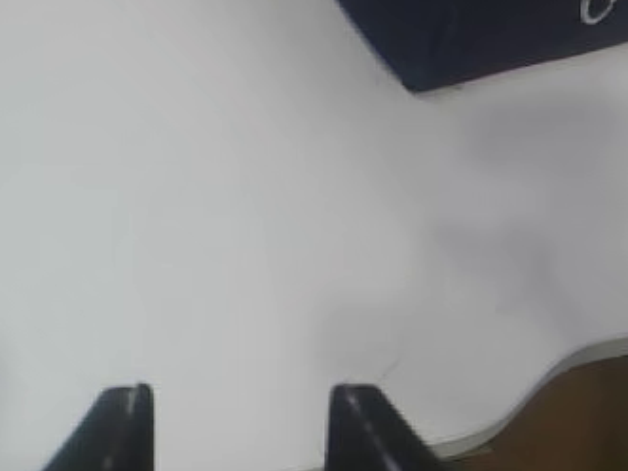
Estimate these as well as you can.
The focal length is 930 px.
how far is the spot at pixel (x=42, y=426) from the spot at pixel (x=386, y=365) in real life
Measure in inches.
5.4 inches
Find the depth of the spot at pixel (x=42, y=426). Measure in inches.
14.2 inches
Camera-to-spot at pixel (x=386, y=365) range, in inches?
14.9 inches
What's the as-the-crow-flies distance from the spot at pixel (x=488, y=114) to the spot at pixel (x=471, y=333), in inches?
4.6 inches
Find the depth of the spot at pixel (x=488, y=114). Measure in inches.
17.8 inches
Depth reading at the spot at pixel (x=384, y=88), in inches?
18.1 inches
